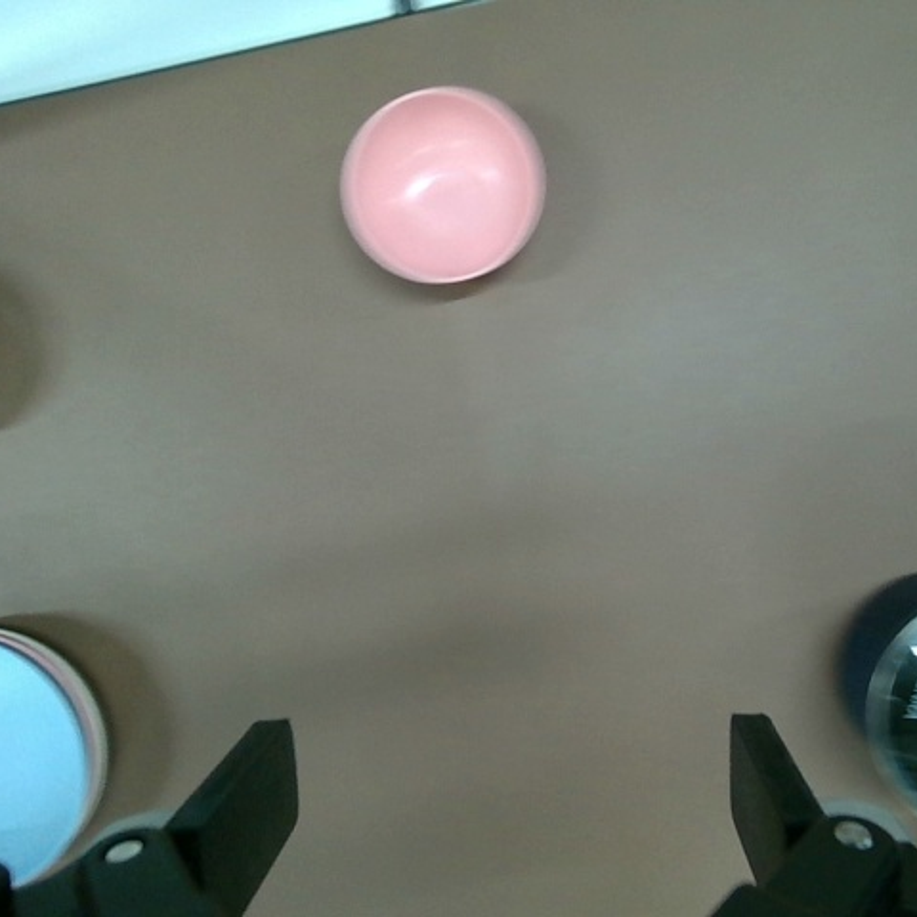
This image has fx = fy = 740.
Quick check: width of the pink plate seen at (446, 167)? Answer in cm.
14.8 cm
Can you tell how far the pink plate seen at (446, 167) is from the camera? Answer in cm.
56.2 cm
